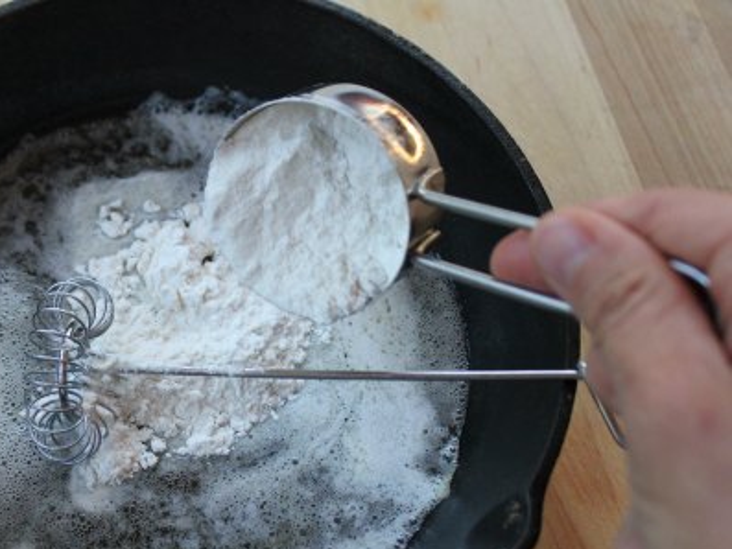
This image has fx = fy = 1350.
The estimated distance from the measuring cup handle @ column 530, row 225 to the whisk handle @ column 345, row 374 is 0.08 metres.
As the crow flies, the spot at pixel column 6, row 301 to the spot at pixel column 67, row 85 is 0.09 metres.
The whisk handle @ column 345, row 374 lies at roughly 0.42 metres from the camera.
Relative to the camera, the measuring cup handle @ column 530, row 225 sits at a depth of 0.36 metres.
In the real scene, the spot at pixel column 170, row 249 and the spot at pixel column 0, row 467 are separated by 0.10 metres, point to point.
